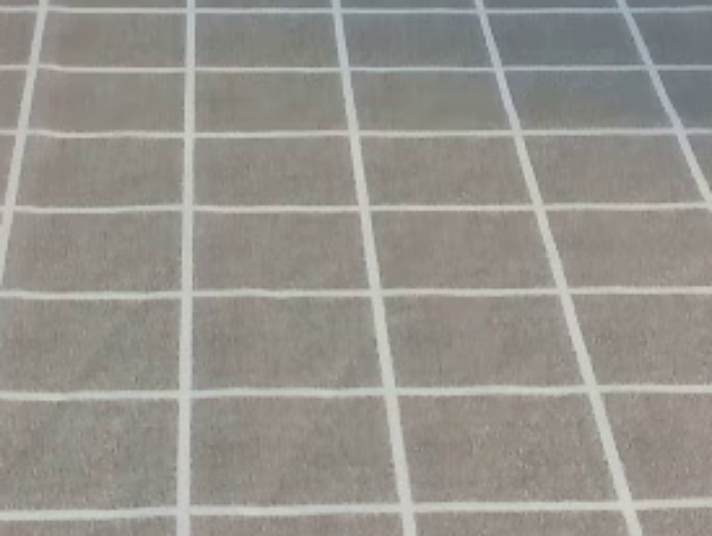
Prompt: Quick one: the spot at pixel <609, 402> or the spot at pixel <61, 29>, which is farther out from the camera?
Response: The spot at pixel <61, 29>, it's more distant.

Prompt: Looking at this photo, what's the depth of the spot at pixel <139, 230>? Measure in cm.
Response: Around 44.3 centimetres.

Prompt: Can you tell me which is farther away, the spot at pixel <170, 87> or the spot at pixel <268, 355>?
Response: The spot at pixel <170, 87> is further.

